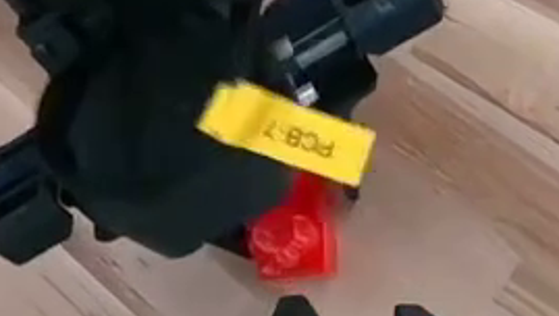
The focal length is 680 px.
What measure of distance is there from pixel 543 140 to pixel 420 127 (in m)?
0.05

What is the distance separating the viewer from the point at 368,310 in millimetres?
289

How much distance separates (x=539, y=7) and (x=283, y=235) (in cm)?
15.4

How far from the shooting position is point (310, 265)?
0.29 m

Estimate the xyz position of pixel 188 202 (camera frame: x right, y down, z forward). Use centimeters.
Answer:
(-2.5, 1.3, 19.1)

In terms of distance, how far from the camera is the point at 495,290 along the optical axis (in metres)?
0.27

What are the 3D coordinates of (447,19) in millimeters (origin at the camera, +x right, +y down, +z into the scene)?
(79, -64, 315)

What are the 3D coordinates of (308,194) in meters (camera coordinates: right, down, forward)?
(0.013, 0.016, 0.290)

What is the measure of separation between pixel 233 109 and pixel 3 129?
0.826 feet

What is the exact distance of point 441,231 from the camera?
0.945 ft

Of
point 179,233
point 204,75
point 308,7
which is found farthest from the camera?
point 308,7

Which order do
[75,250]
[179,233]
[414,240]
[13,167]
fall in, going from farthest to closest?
1. [75,250]
2. [414,240]
3. [13,167]
4. [179,233]

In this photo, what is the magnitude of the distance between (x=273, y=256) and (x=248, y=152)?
4.17 inches

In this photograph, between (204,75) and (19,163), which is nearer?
(204,75)

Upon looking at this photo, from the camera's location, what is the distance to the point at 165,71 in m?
0.18

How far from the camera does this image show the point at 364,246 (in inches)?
11.72

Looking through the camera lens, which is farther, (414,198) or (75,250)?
(75,250)

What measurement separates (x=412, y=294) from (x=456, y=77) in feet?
0.33

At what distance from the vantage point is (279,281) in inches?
12.04

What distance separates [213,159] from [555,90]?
6.96 inches

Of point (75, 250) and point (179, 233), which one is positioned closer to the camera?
point (179, 233)

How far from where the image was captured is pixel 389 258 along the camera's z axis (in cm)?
29.2

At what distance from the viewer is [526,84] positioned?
0.964ft
